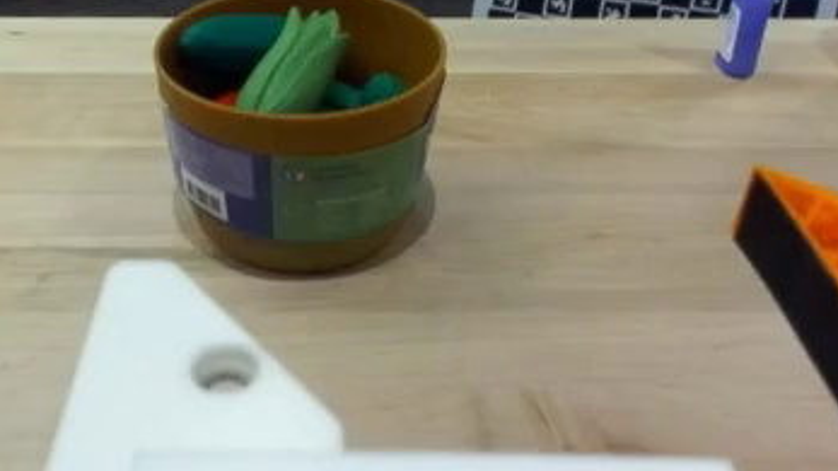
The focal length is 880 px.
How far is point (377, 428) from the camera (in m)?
0.36
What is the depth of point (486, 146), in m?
0.53
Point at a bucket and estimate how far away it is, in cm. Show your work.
Pixel: (300, 182)
Opposite edges: (167, 129), (431, 129)
Size in the image = 431 - 167 = 264 px
True size ≈ 12.4 cm
Depth = focal length · true size / size in the image = 880 · 12.4 / 264 = 41.3 cm
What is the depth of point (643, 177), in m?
0.50
